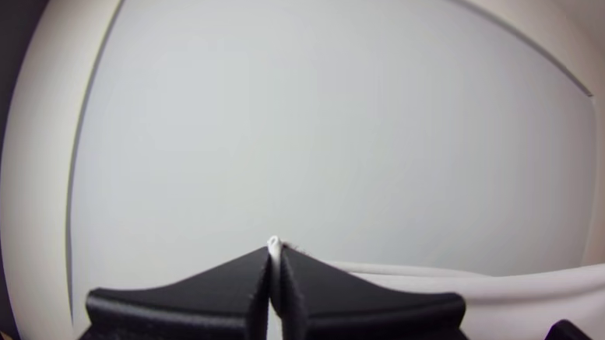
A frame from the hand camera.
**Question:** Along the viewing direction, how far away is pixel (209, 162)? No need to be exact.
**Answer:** ~0.49 m

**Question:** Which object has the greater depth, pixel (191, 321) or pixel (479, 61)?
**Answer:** pixel (479, 61)

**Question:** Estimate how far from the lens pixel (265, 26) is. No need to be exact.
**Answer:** ~0.51 m

